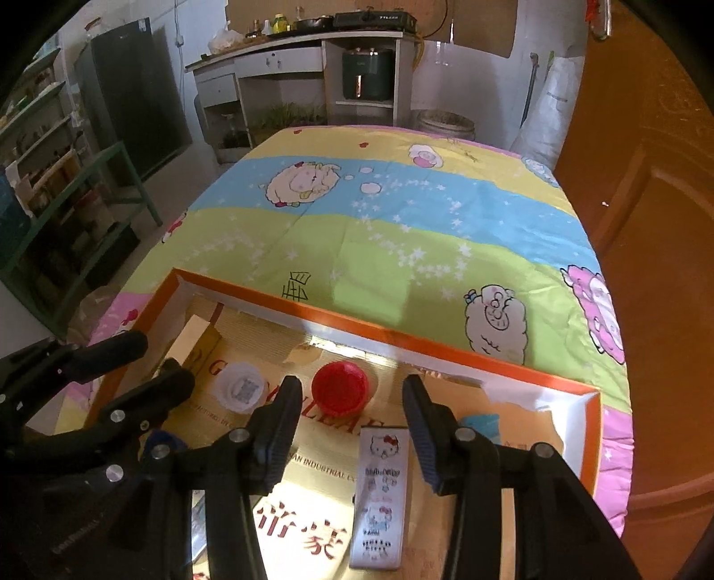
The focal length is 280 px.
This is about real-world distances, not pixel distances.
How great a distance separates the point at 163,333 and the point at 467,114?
1.742 meters

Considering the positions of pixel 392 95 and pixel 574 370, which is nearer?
pixel 574 370

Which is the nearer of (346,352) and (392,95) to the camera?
(346,352)

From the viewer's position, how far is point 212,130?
50.61 inches

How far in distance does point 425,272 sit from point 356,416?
0.117m

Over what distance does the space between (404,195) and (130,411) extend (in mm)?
282

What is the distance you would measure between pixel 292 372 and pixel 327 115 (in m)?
1.365

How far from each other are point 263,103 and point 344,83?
1.763 ft

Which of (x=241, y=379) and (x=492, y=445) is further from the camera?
(x=241, y=379)

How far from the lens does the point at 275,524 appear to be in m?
0.108

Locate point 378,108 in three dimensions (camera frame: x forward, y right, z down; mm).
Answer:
(1050, 114, -976)

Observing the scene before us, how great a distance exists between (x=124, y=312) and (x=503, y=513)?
0.335 meters

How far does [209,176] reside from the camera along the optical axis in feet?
4.637

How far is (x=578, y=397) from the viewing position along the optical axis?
0.120 metres

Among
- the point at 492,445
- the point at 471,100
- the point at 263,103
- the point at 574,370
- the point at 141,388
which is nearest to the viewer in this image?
the point at 492,445

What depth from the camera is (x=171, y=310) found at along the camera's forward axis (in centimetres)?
17.3

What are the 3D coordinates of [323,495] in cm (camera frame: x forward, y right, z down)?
(11.9, -1.6, 9.6)

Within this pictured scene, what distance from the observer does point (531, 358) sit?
159mm

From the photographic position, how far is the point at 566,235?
0.233 meters

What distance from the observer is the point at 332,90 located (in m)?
0.988

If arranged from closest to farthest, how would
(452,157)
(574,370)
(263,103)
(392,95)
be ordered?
(574,370)
(452,157)
(392,95)
(263,103)

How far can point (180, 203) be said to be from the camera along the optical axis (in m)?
1.261

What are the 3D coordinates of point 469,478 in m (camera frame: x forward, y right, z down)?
(0.057, 0.030, 0.043)
